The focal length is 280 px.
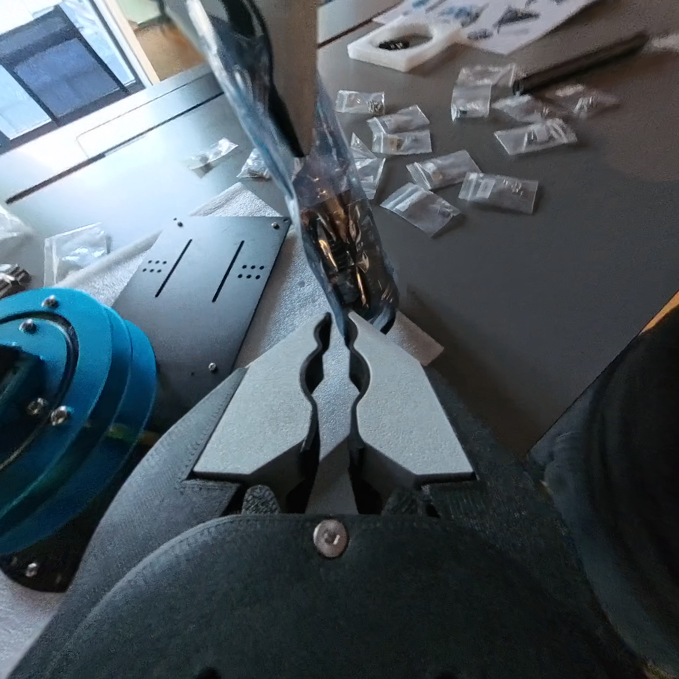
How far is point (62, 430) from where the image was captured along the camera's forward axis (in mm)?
109

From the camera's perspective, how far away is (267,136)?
11.0 centimetres

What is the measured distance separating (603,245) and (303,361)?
24.8 centimetres

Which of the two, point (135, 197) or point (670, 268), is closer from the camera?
point (670, 268)

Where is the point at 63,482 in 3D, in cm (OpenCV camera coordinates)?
(-10.6, 5.5, 10.9)

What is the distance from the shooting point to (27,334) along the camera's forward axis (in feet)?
0.451

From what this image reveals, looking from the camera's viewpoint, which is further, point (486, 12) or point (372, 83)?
point (486, 12)

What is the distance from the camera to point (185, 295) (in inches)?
9.16

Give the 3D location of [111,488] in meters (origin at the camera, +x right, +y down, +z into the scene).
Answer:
(-0.132, 0.086, 0.165)

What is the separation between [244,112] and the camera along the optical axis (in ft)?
0.350

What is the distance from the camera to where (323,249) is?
5.43 inches

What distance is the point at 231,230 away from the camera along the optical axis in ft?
0.867

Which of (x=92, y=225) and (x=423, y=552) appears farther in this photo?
(x=92, y=225)

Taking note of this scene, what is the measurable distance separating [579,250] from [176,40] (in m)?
3.139

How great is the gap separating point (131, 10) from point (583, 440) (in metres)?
3.223

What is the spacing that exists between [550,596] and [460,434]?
3.3cm

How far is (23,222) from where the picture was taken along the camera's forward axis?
0.342 m
